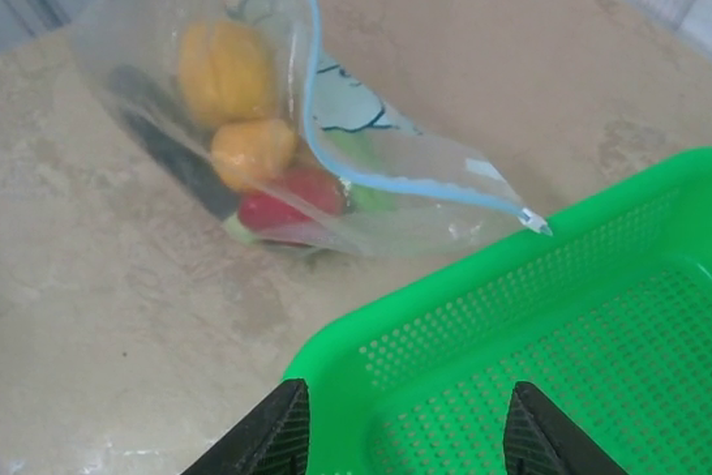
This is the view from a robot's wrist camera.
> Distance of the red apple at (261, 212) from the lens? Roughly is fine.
35 cm
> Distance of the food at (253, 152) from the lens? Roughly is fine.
36 cm
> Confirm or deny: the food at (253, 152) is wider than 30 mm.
Yes
